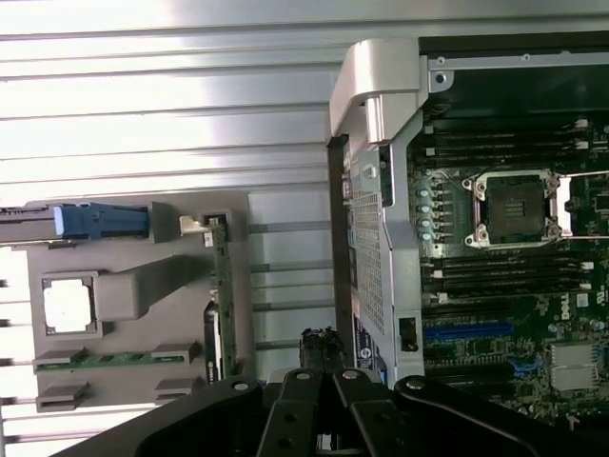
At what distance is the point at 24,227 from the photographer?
218mm

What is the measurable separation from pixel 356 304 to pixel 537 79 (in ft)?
0.721

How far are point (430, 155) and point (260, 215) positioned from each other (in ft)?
0.573

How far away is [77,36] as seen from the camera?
0.370 meters

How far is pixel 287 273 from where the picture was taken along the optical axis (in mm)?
380

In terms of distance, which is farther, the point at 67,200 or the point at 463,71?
the point at 67,200

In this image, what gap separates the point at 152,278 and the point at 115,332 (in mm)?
147

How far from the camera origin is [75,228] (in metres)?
0.219

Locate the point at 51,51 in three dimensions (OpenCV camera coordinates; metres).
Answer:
(-0.252, -0.181, 0.370)

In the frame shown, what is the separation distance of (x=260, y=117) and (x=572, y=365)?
15.60 inches

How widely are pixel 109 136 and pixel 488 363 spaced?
44.1 cm

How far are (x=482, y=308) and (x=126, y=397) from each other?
366mm

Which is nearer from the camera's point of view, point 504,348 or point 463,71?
point 463,71

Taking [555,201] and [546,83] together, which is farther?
[555,201]

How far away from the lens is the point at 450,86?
21.4cm

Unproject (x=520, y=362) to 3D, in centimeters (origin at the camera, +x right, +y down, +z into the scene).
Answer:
(21.7, 13.0, 37.2)

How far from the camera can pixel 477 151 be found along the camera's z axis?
0.362 m

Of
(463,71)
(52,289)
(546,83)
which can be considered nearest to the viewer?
(463,71)

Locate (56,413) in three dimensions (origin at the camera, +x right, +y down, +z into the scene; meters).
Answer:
(-0.253, 0.185, 0.379)

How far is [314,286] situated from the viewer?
0.381m

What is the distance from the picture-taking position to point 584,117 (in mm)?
359

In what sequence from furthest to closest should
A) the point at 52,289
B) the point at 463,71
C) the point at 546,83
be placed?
the point at 52,289 > the point at 546,83 > the point at 463,71

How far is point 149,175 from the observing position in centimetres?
37.4
